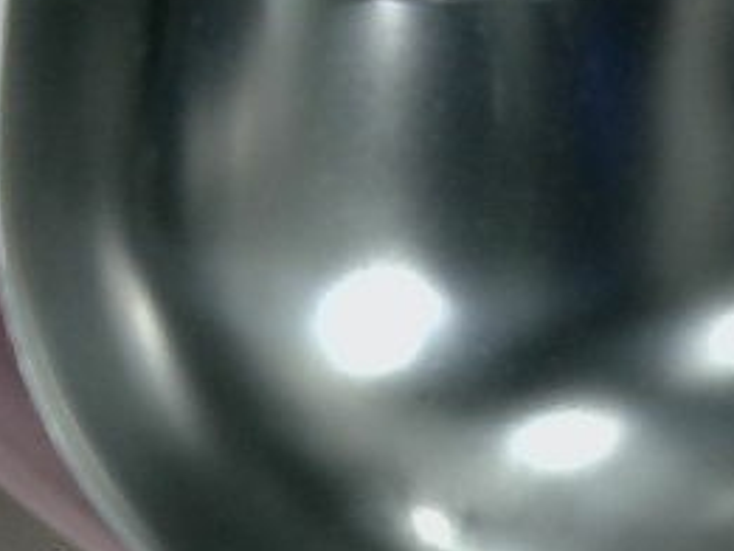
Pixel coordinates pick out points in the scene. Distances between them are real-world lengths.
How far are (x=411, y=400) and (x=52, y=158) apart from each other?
0.041m

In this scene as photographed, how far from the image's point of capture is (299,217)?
133 mm

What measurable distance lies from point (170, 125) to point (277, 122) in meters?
0.011

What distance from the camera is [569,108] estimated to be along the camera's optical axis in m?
0.135

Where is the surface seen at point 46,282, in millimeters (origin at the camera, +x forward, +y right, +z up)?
(117, -28, -1)

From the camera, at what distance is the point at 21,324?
0.382ft

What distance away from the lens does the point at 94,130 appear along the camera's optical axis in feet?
0.404

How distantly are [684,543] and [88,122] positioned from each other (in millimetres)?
68

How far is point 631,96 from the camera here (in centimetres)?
13.5

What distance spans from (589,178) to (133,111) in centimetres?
4.6

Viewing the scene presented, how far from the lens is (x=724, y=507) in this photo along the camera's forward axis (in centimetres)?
12.3

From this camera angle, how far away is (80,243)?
12.1 cm

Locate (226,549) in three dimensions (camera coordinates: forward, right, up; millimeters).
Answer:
(118, -13, -25)

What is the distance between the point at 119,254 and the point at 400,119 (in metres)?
0.032

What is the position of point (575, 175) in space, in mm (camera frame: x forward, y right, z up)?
(134, 21, 10)

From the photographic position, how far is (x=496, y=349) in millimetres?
132

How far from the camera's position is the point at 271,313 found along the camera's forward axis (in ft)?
0.426

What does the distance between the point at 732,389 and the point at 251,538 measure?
0.162ft
